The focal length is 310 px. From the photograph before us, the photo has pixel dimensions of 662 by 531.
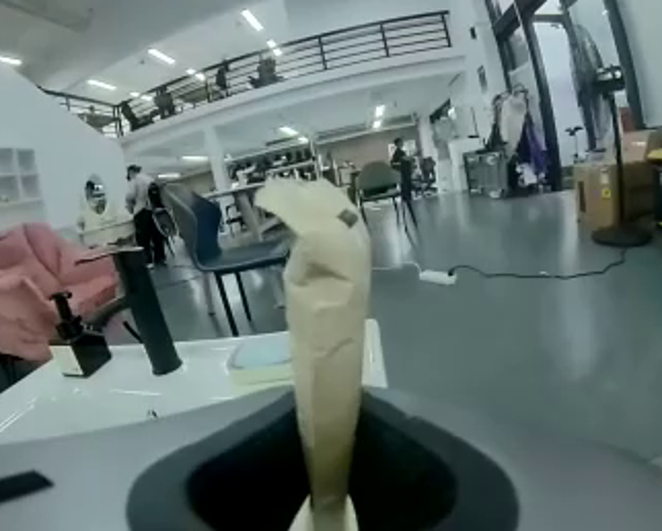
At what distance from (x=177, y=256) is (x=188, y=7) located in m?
5.404

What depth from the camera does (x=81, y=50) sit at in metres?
5.211

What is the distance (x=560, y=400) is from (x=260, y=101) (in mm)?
6320

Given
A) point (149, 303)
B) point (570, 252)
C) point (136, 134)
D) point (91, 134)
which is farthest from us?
point (136, 134)

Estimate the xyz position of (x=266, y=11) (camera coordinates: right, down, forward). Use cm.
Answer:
(-149.8, -577.9, 568.0)

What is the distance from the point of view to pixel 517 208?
3082mm

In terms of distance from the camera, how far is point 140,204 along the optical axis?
4.121 metres

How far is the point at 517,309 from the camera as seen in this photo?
1.239 metres

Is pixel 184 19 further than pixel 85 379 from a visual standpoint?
Yes

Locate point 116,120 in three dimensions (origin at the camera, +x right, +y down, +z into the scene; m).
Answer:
(-4.980, -3.251, 5.828)

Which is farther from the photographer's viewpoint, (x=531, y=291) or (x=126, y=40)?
(x=126, y=40)

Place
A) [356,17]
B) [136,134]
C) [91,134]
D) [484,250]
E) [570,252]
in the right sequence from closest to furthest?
[570,252] < [484,250] < [91,134] < [356,17] < [136,134]

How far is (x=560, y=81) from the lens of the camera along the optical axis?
9.916 feet

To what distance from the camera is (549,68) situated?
3068 mm

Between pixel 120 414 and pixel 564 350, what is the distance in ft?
3.976

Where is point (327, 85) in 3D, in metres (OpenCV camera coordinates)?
(-0.057, -3.374, 5.253)

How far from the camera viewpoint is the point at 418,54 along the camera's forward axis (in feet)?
15.711

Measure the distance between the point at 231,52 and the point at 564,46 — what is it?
25.693ft

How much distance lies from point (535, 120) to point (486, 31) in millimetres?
1817

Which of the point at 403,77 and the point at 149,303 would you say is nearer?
the point at 149,303

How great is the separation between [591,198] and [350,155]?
6272mm

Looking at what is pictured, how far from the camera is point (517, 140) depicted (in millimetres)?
3542

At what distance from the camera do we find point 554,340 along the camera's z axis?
3.189 ft
